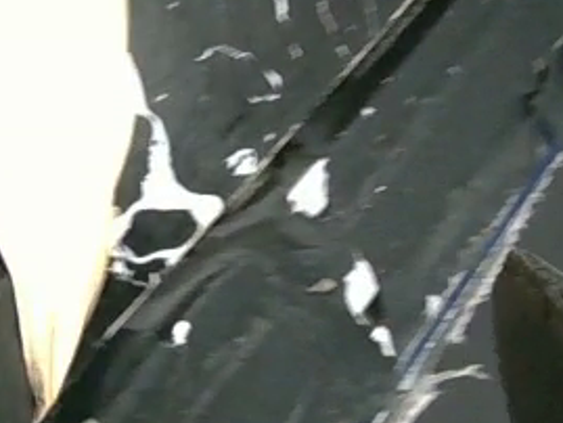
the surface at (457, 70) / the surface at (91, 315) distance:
121 millimetres
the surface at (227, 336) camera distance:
199 millimetres
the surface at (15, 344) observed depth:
136 millimetres
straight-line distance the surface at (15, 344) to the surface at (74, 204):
29 millimetres
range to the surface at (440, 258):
243 millimetres
